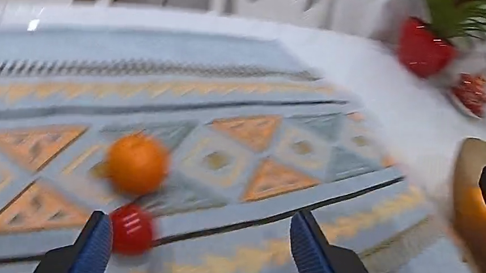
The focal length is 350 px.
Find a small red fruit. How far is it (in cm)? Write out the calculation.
Pixel: (133, 230)
Edge pixels: (132, 202), (134, 255)
Size in pixels = √((134 - 132)² + (255 - 202)²) = 53 px
Real size ≈ 3.4 cm
Distance = focal length · real size / size in pixels = 350 · 3.4 / 53 = 22.5 cm
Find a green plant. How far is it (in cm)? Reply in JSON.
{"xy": [443, 1], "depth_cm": 60.8}
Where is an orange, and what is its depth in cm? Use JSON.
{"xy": [139, 163], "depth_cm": 24.0}
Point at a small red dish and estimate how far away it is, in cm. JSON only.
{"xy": [472, 96], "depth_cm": 62.5}
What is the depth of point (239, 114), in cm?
35.7
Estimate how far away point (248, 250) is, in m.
0.248
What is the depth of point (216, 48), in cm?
48.0
